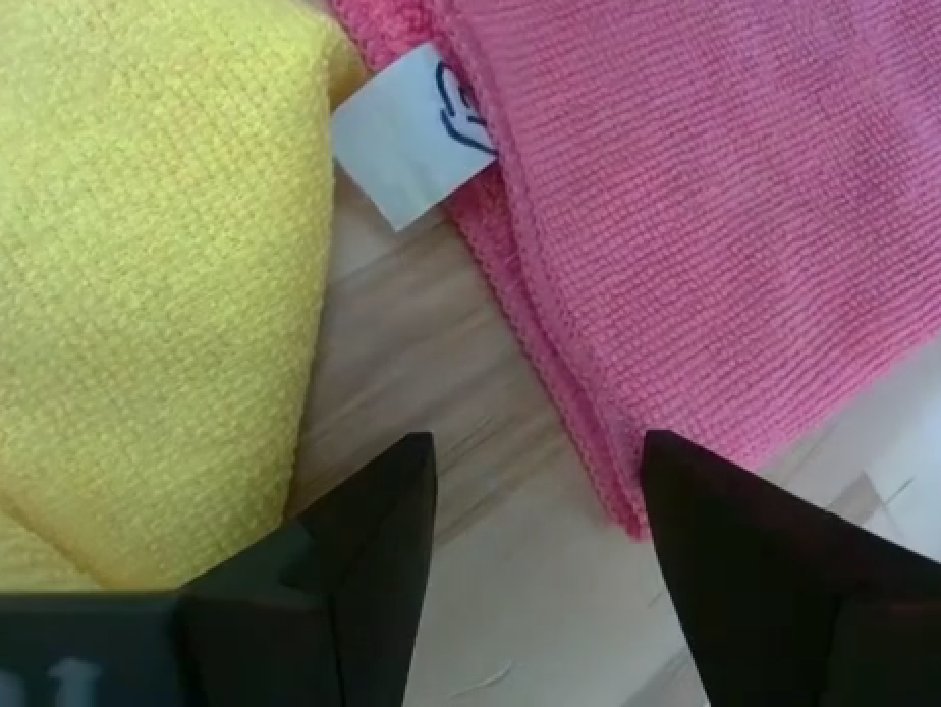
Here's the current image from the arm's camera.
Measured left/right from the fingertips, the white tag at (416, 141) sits 18 mm to the left.
